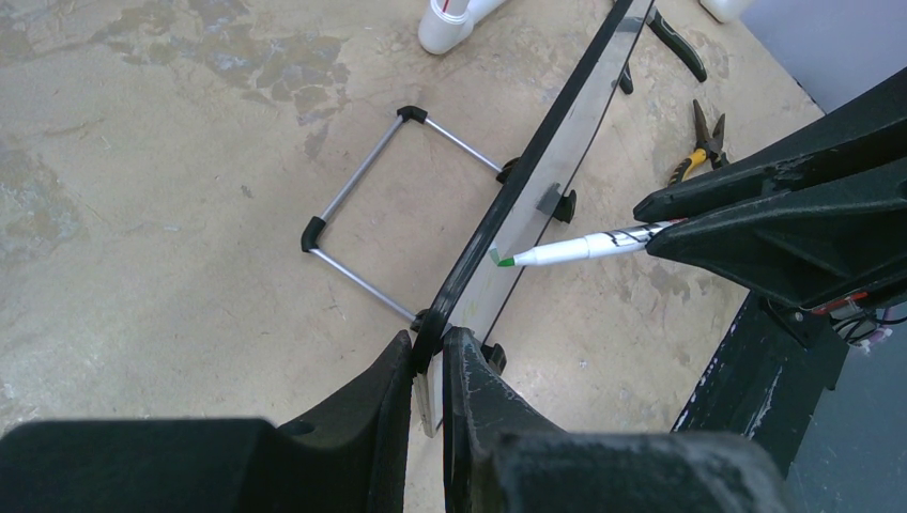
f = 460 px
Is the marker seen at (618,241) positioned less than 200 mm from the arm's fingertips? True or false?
true
